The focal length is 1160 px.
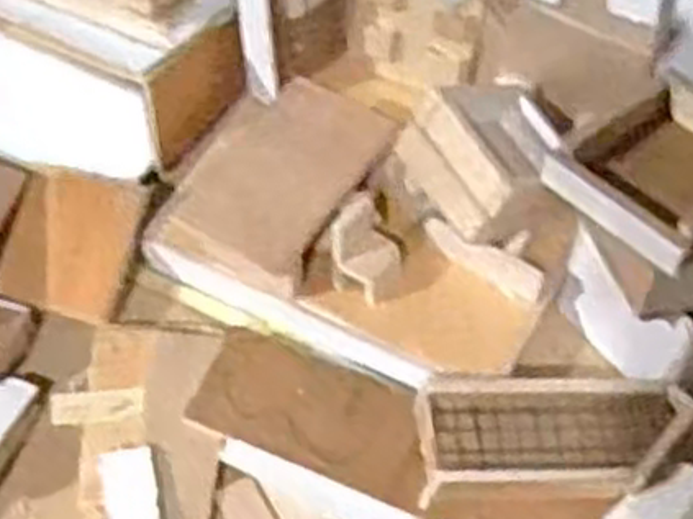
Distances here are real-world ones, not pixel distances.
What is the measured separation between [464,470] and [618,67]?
17.7 centimetres

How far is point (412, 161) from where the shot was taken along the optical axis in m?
0.50

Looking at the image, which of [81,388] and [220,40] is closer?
[81,388]

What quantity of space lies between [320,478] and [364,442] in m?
0.02

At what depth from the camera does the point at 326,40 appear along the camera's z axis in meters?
0.56

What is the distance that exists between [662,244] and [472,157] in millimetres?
98

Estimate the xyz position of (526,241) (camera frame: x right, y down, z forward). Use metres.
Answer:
(0.076, -0.008, 0.493)

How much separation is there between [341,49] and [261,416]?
0.20 m

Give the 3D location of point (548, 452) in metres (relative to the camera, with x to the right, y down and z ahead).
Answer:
(0.078, 0.075, 0.453)

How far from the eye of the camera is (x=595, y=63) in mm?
491

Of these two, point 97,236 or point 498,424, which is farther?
point 97,236

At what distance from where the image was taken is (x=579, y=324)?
51.5 centimetres

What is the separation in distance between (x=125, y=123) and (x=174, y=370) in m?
0.15

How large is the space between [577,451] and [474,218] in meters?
0.10

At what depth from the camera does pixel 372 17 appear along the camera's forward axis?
1.772 ft

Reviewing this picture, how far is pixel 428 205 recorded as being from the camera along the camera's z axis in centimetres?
50.2

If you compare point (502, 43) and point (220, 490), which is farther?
point (502, 43)

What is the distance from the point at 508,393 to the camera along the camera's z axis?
463 millimetres

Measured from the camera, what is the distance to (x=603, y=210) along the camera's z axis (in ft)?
1.37

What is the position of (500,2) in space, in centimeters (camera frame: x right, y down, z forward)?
(6.6, -11.1, 50.3)

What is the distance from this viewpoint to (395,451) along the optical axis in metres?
0.47
